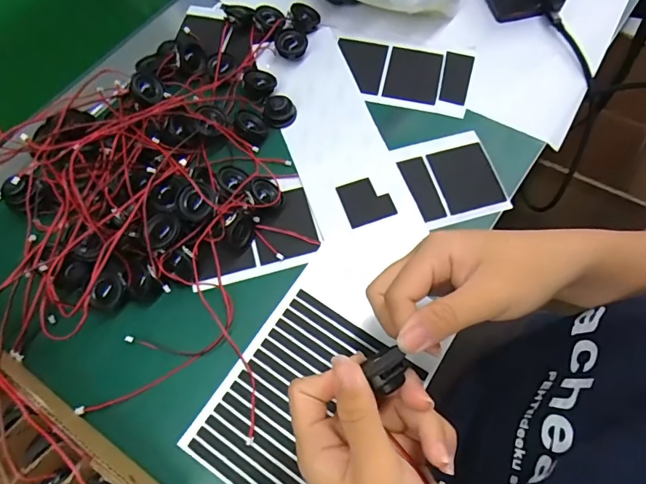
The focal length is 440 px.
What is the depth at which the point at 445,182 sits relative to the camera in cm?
37.2

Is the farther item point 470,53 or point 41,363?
point 470,53

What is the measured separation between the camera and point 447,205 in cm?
36.3

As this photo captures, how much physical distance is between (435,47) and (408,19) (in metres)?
0.04

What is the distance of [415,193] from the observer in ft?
1.21

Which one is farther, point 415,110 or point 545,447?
point 415,110

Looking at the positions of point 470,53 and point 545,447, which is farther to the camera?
point 470,53

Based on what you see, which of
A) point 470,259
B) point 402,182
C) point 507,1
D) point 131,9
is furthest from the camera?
point 131,9

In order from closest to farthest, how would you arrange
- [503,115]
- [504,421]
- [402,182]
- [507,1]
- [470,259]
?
1. [470,259]
2. [504,421]
3. [402,182]
4. [507,1]
5. [503,115]

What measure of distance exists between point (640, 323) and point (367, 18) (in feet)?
1.15

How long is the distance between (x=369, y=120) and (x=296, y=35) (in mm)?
107

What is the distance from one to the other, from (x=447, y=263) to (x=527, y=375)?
5.56 inches

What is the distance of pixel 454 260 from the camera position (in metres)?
0.23

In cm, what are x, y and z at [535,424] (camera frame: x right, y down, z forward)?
(13.4, 11.6, 27.9)

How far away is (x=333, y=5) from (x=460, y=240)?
1.045ft

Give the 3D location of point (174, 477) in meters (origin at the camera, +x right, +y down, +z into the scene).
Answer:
(-0.097, 0.154, 0.289)

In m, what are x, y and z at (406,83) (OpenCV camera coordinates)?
(0.086, -0.162, 0.453)

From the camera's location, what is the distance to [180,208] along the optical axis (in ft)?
1.06

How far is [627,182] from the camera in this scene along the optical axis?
0.83m

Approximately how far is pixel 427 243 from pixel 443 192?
145 mm

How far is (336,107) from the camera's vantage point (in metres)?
0.40

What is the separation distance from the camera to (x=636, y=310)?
242mm

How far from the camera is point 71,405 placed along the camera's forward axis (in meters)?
0.30
